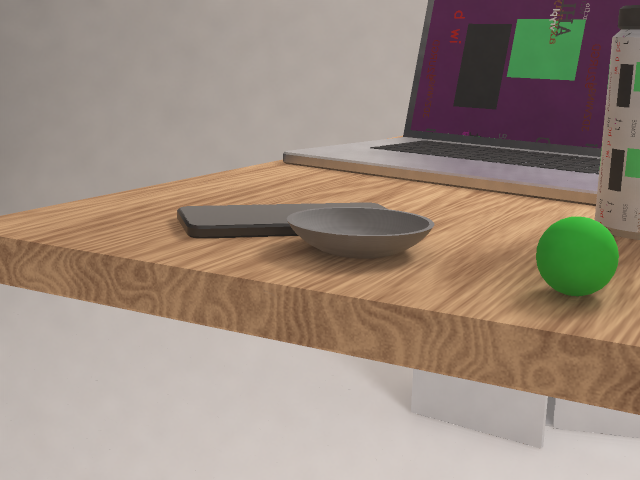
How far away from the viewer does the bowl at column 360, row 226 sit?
56.1 cm
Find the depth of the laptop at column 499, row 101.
100.6 cm
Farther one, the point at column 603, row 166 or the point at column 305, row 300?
The point at column 603, row 166
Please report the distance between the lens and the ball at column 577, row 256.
42.7 cm
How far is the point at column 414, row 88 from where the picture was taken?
107.5 cm
